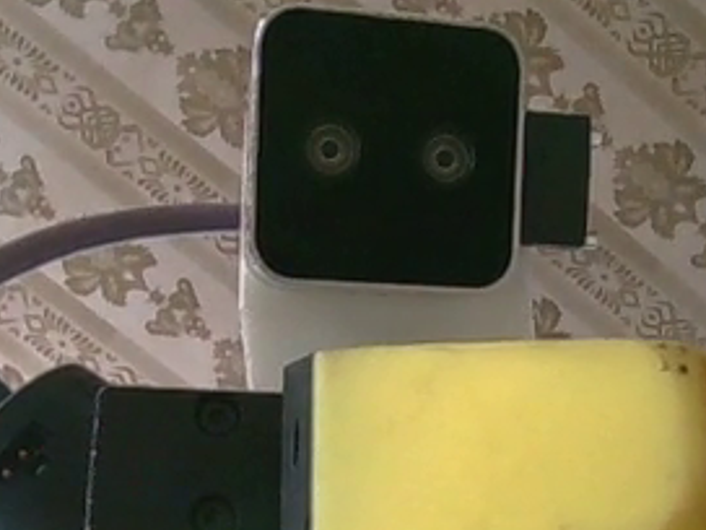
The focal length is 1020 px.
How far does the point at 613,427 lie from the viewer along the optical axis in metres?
0.072

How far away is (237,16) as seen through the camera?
0.719m

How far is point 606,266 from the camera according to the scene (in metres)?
0.709

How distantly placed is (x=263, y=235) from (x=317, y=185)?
0.011 m

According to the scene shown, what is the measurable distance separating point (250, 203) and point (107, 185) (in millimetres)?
602

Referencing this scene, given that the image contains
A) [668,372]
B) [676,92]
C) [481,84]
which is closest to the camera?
[668,372]

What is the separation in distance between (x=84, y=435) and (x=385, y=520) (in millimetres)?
152

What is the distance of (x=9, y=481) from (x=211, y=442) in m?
0.088

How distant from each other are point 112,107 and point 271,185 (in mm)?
602

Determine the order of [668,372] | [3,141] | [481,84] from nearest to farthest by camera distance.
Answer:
[668,372], [481,84], [3,141]

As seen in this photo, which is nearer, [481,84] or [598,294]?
[481,84]

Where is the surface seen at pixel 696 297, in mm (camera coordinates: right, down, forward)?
(244, 22, 704)

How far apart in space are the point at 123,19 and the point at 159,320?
8.12 inches

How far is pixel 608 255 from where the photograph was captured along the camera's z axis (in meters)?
0.708

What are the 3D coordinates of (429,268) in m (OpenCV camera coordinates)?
(0.012, 0.001, 0.161)

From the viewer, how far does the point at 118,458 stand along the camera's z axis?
0.139 metres

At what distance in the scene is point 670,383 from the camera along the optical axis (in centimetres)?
7.1

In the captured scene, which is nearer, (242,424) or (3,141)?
(242,424)

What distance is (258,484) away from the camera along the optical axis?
0.461 feet

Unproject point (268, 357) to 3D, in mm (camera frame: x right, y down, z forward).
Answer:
(-13, 15, 161)

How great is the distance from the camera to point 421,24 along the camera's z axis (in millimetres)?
163

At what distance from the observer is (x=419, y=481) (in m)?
0.080

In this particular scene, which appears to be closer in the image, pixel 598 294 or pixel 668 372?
pixel 668 372
